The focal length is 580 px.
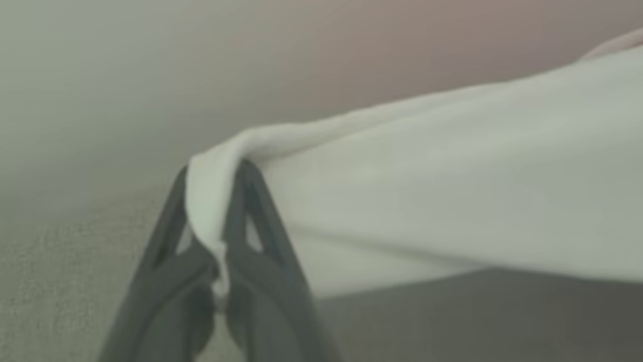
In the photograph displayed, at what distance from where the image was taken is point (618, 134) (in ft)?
0.423

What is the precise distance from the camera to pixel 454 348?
8.23 inches

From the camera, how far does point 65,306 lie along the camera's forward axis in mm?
236

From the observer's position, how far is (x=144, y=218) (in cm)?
27.9

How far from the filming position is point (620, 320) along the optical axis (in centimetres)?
21.2

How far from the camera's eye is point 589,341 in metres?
0.208
